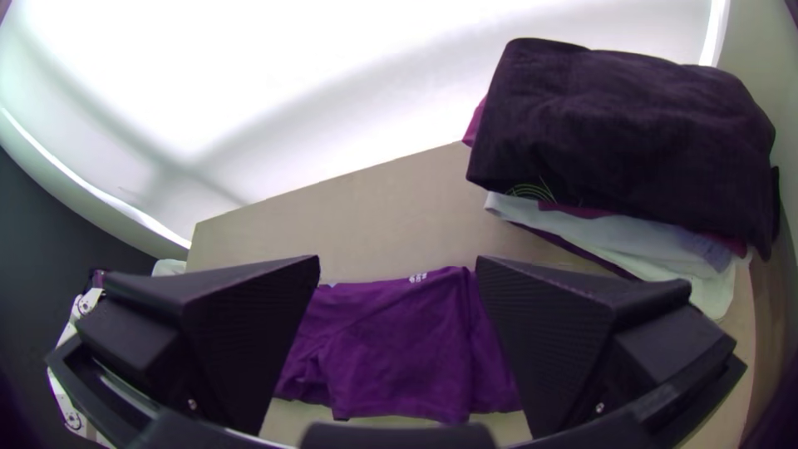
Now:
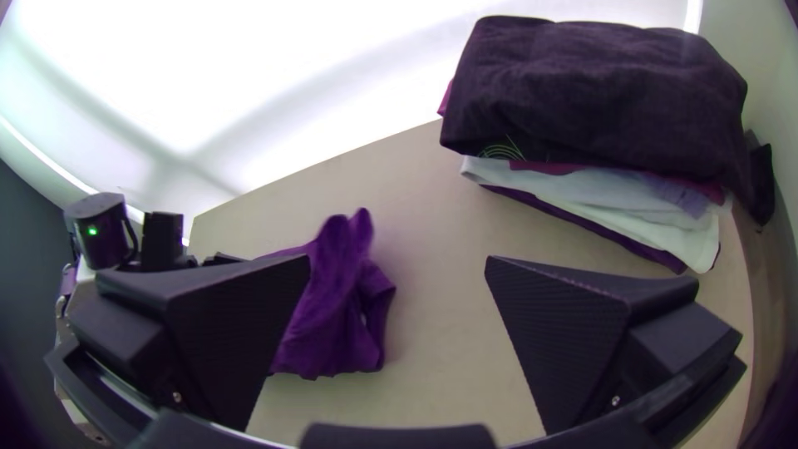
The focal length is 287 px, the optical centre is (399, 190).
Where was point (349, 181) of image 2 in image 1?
[362, 202]
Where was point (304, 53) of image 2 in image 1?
[318, 64]
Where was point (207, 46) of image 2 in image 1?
[214, 51]
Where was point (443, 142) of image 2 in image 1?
[470, 178]
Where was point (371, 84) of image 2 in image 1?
[387, 99]
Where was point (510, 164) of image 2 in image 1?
[539, 204]
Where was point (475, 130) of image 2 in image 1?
[507, 171]
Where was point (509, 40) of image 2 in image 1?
[546, 68]
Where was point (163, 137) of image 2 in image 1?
[167, 142]
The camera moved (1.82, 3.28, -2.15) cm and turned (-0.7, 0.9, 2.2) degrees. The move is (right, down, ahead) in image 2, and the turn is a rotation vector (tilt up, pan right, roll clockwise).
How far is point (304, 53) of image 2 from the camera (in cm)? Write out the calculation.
Match in image 1: (318, 64)
Lens distortion: too large to triangulate
Estimated depth ~ 42.6 cm
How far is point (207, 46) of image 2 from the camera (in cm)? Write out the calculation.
Match in image 1: (214, 51)
Lens distortion: too large to triangulate
Estimated depth ~ 36.5 cm
